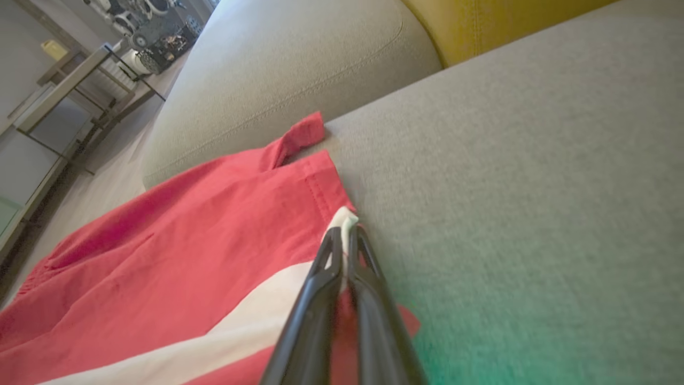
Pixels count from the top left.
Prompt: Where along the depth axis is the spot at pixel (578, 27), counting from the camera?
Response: 18.2 centimeters.

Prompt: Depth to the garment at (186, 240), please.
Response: 17.6 centimeters.

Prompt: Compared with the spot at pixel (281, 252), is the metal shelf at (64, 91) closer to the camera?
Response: No.

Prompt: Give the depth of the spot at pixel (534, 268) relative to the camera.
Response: 10.2 centimeters.

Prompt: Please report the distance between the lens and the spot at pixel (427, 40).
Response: 36.9 centimeters.

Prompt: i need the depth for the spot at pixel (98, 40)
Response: 263.4 centimeters.

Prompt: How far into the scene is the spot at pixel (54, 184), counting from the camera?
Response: 214.2 centimeters.

